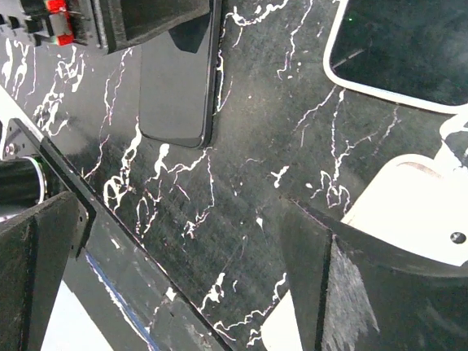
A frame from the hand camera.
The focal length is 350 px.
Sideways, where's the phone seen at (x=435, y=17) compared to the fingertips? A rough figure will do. Just about 12 centimeters to the right.
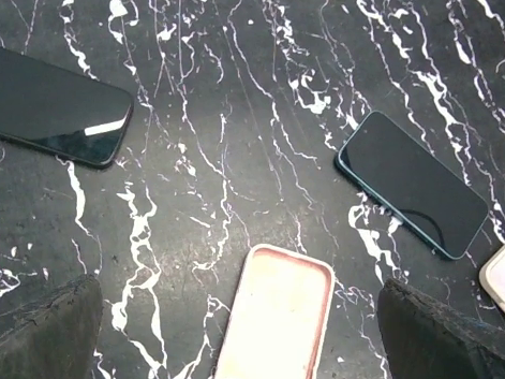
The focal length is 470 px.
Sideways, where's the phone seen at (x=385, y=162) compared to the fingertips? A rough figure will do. Just about 13 centimeters to the right.
